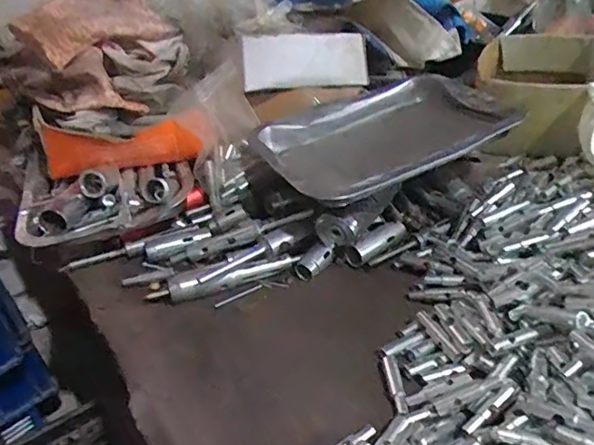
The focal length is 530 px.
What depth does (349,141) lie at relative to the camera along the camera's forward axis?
1.995ft

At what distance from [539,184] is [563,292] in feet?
0.559

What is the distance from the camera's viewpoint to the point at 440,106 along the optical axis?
2.116 ft

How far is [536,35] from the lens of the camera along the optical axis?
72.3cm

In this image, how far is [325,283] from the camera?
524 millimetres

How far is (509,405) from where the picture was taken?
37.4cm

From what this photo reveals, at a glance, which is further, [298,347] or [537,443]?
[298,347]

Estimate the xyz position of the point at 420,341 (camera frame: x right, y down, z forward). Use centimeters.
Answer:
(10.2, 9.9, 44.4)

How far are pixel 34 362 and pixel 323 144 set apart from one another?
0.684 m

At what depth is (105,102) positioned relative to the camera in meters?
0.551

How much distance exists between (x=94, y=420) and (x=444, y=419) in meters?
0.610

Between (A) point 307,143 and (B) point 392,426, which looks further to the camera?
(A) point 307,143

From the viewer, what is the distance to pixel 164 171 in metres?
0.591

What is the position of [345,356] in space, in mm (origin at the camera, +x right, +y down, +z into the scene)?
(41, 113, 451)

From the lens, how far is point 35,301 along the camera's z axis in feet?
4.193

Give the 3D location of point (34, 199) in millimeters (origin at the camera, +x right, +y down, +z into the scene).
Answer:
(-282, -25, 572)

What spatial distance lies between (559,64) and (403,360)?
20.78 inches

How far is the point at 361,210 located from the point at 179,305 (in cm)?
19.4

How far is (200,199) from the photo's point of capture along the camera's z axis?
2.010ft

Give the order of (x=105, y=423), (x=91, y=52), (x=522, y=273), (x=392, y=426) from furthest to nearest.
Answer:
(x=105, y=423) → (x=91, y=52) → (x=522, y=273) → (x=392, y=426)

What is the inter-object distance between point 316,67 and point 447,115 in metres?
0.169

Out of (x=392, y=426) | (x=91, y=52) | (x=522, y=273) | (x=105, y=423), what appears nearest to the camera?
(x=392, y=426)
